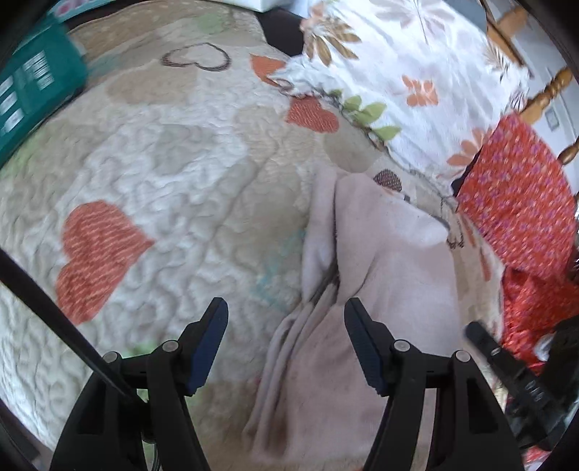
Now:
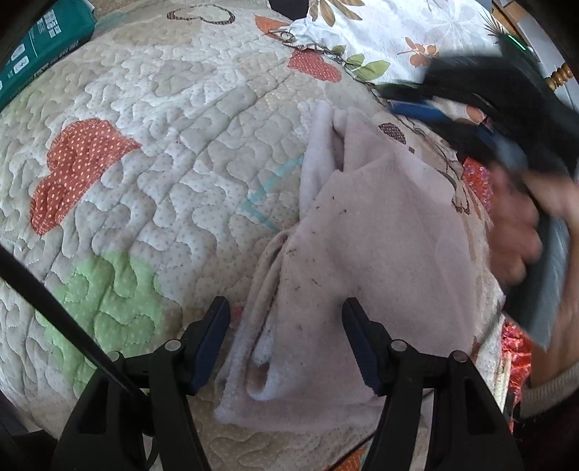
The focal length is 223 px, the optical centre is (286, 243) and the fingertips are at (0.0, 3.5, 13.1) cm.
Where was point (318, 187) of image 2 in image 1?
[318, 264]
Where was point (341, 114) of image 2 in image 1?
[338, 173]
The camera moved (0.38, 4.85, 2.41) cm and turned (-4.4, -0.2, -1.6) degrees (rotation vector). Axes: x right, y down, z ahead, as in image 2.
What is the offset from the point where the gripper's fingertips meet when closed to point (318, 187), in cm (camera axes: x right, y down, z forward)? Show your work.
Same point in image 1: (318, 264)
Lens distortion: small
With the camera's turn undone = (318, 264) rotated by (4.4, 0.2, 1.6) degrees = (318, 248)
Disparity in y = 248 - 187 = 61 px
Pixels from centre = 248 - 243 = 5 px
Depth = (focal length * move down - pixels from centre * move ahead) / disparity = (223 * 4.85 - 5 * 2.41) / 61 = (1081.55 - 12.05) / 61 = 1069.5 / 61 = 17.5 cm
Right of the camera = (x - centre x) * depth / focal length = (318 - 286) * 17.5 / 223 = 2.5 cm
Down from the camera = (y - centre y) * depth / focal length = (187 - 243) * 17.5 / 223 = -4.4 cm
From the fingertips = (right, down, depth) - fingertips = (2.5, -4.4, 17.5) - (0.0, 3.5, 13.1) = (2.5, -7.9, 4.4) cm
If I closed now, would that point be between the fingertips? no
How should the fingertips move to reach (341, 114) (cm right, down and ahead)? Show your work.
Same point in image 1: (338, 173)
Lens distortion: too large to triangulate
Estimated depth: about 19.8 cm
Right of the camera: about 5.6 cm
Down from the camera: about -13.2 cm
From the fingertips = (right, down, depth) - fingertips = (5.6, -13.2, 19.8) - (0.0, 3.5, 13.1) = (5.6, -16.7, 6.7) cm
If I closed now, would that point be between the fingertips? no
